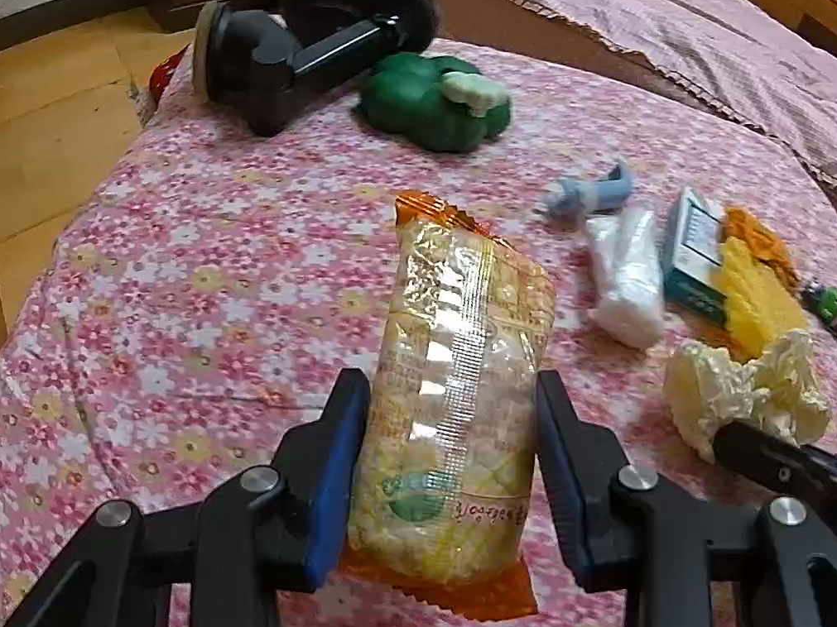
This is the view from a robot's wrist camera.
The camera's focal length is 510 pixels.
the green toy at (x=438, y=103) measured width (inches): 4
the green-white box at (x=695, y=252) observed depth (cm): 25
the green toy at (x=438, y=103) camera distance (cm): 28
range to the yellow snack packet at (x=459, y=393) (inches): 4
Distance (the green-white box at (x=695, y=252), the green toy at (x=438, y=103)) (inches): 6
